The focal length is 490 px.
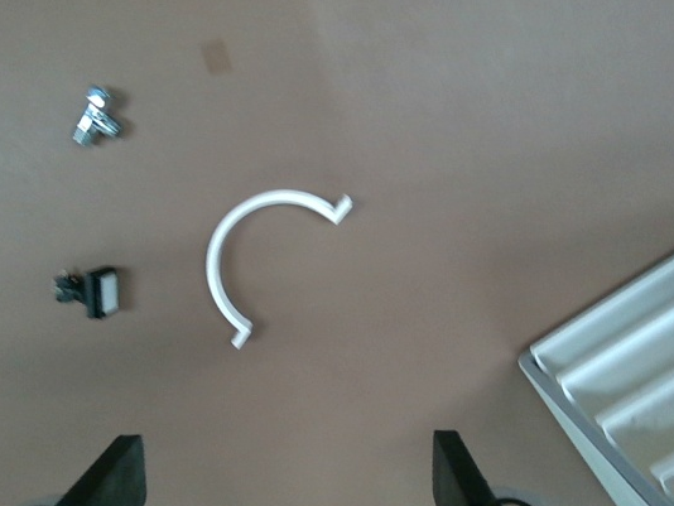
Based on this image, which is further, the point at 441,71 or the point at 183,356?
the point at 183,356

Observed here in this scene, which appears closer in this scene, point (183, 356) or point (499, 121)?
point (499, 121)

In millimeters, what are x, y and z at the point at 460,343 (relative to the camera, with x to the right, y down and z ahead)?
(138, 102, 553)

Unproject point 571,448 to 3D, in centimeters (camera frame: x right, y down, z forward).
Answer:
(28.1, 23.5, 59.0)

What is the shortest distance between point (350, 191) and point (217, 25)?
0.206 m

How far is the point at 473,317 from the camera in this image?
54.7cm

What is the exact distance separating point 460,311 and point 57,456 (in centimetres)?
49.8

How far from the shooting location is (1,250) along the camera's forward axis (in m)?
0.506

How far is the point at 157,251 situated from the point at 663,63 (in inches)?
21.67

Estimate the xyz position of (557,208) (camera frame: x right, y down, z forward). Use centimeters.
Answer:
(23.3, -4.7, 52.4)

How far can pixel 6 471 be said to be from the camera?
562mm

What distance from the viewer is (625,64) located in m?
0.495

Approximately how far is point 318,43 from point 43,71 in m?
0.272

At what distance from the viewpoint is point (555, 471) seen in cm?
59.6

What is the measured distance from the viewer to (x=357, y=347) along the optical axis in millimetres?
549

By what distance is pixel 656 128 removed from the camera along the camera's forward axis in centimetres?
51.0

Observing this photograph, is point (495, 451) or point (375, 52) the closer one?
point (375, 52)

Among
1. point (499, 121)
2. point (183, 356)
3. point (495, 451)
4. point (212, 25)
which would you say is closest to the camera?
point (212, 25)

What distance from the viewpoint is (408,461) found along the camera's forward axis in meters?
0.584

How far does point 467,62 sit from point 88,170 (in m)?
0.397

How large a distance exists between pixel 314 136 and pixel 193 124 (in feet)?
0.402

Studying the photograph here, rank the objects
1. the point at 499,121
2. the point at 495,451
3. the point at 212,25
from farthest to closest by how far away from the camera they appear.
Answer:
the point at 495,451 > the point at 499,121 > the point at 212,25

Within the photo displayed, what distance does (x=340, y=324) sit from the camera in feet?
1.777
